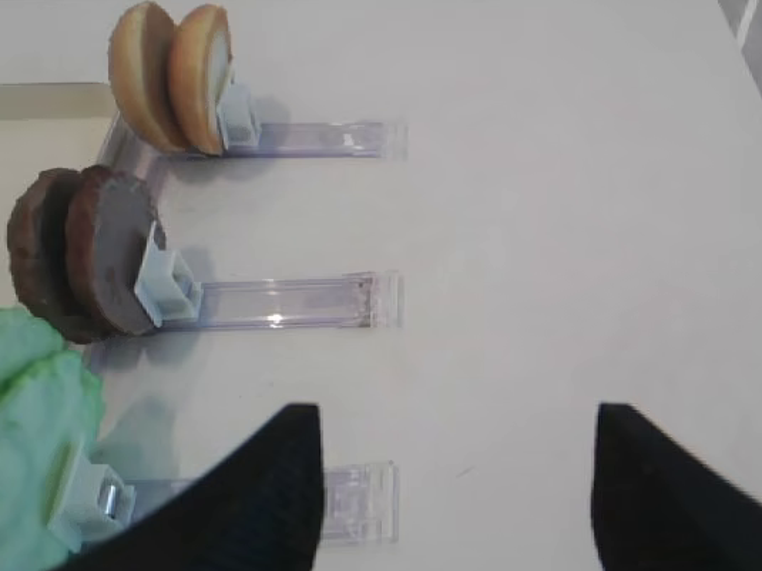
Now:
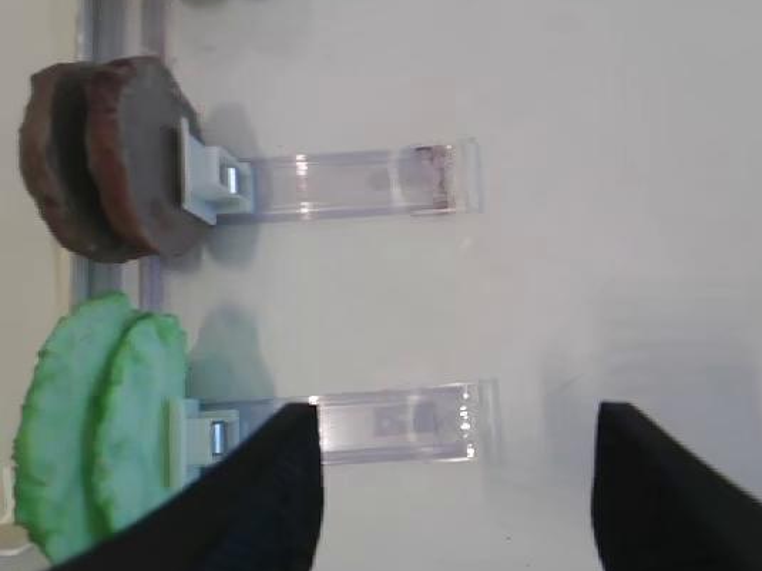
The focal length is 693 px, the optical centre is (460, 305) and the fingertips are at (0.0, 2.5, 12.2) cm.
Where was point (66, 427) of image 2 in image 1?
out of view
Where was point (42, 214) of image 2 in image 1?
[11, 265]
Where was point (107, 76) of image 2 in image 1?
[101, 167]
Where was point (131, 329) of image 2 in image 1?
[57, 354]
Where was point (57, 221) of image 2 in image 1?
[22, 271]
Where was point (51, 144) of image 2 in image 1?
[39, 210]
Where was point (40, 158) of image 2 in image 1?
[26, 217]
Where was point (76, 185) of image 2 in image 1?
[49, 248]
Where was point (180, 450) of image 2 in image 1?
[65, 488]
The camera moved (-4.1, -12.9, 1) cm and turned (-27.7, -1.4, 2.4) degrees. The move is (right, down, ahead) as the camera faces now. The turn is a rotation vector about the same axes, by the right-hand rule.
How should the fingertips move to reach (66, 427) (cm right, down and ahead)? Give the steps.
Same point in image 1: out of view, so can't triangulate
Depth by eye: about 23.7 cm
Right of the camera: about -13.3 cm
Down from the camera: about 4.1 cm
Offset = (right, down, depth) - fingertips = (-13.3, 4.1, 23.7) - (0.0, 2.5, 12.2) = (-13.3, 1.6, 11.5) cm
Between the fingers? no
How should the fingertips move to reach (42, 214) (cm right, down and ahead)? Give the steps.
Same point in image 1: (11, 265)
Lens distortion: small
Without the rotation = (11, 265) rotated by (27.7, 1.4, -2.4) degrees = (-41, -84)
Disparity in y = -84 - 214 = -298 px
Pixels from centre = -84 - 305 = -389 px
Depth = (focal length * move down - pixels from centre * move ahead) / disparity = (693 * (-12.9) - (-389) * 1) / (-298) = (-8939.7 - (-389)) / (-298) = -8550.7 / (-298) = 28.7 cm
Right of the camera: about -17.1 cm
Down from the camera: about -3.7 cm
Offset = (right, down, depth) - fingertips = (-17.1, -3.7, 28.7) - (0.0, 2.5, 12.2) = (-17.1, -6.2, 16.5) cm
Between the fingers? no
